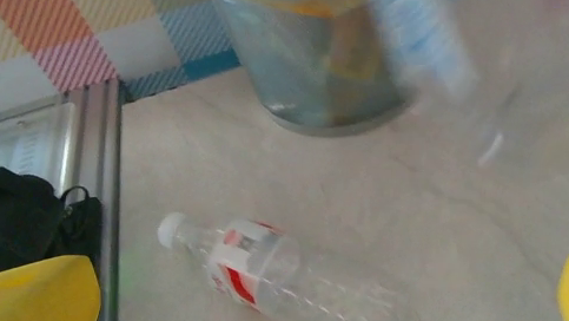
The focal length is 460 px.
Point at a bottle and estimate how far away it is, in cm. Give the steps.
Location: (256, 264)
Edge pixels: (266, 314), (298, 242)
Apparent span = sqrt((298 - 266)**2 + (314 - 242)**2) = 79 px
Real span ~ 6.2 cm
Distance = focal length * real span / apparent span = 460 * 6.2 / 79 = 36.1 cm
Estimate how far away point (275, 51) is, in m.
0.44
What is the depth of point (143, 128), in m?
0.58
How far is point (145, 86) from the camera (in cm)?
68.8
